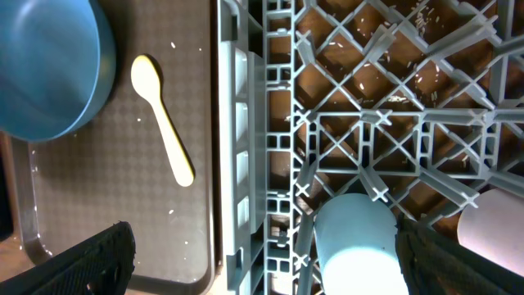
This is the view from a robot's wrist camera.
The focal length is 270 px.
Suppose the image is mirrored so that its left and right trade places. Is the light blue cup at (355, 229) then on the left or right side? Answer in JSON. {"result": "left"}
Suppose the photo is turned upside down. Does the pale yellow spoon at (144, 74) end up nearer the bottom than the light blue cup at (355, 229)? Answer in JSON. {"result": "yes"}
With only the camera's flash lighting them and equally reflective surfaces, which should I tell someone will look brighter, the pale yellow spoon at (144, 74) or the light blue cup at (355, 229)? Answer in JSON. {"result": "the light blue cup"}
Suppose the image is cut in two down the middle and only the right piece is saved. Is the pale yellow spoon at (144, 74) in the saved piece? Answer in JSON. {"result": "no"}
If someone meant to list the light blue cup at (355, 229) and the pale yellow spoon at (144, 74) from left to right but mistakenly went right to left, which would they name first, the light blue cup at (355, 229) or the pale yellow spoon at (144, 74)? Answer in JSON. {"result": "the light blue cup"}
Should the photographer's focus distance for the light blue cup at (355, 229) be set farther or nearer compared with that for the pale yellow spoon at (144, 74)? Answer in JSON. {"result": "nearer"}
